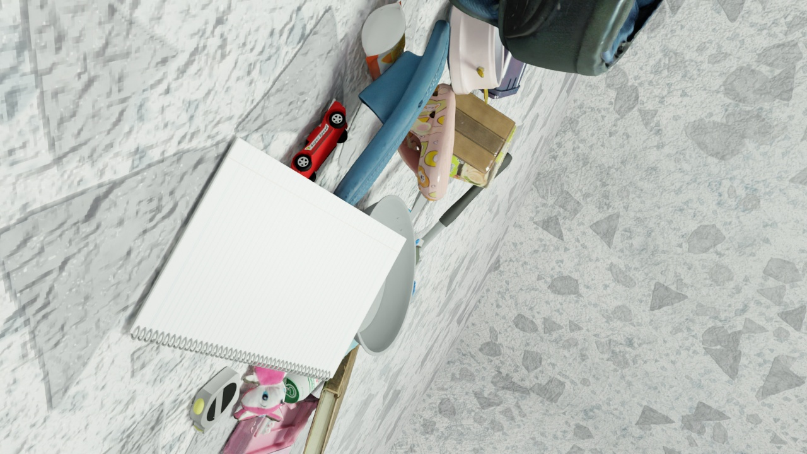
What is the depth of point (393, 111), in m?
0.56
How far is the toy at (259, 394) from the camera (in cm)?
72.7
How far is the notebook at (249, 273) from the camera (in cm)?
54.5
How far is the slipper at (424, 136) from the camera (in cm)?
75.6
